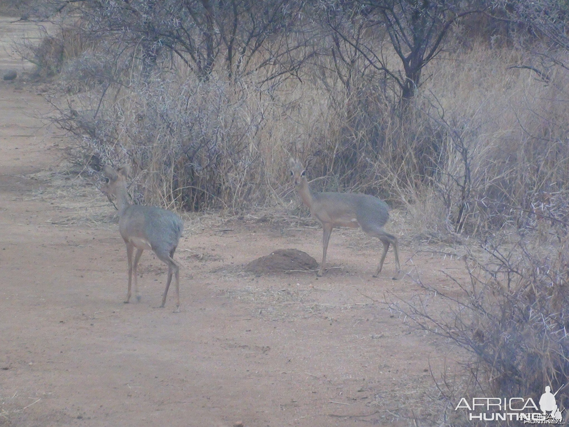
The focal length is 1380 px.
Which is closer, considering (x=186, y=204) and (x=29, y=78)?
(x=186, y=204)

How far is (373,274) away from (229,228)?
3.71 meters

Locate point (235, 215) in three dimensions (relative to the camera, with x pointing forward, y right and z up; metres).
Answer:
(17.56, -0.62, -0.03)

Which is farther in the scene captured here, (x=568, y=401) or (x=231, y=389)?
(x=231, y=389)

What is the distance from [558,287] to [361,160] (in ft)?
41.5

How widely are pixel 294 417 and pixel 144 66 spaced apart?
14.2m

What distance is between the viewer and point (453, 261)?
14.3m

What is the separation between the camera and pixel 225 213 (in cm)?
1761

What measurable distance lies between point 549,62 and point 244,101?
5.79 m

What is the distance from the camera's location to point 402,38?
21625mm

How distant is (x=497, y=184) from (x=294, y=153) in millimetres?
3307

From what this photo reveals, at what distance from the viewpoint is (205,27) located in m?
21.2

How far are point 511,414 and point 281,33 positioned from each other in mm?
16224

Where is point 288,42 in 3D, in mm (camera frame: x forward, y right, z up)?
(22891, 67, 2846)

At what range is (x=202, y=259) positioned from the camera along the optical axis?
14.4m

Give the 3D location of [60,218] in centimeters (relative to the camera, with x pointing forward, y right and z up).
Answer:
(1745, -284, -7)

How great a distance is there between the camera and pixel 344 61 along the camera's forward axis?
68.5 ft

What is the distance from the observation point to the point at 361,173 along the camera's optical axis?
63.5ft

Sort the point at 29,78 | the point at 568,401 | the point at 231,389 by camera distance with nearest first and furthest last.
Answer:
1. the point at 568,401
2. the point at 231,389
3. the point at 29,78

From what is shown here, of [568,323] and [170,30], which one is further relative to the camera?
[170,30]

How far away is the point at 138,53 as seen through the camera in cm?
2217

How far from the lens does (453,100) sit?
2055cm

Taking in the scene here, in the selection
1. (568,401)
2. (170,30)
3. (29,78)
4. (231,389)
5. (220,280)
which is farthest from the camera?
(29,78)
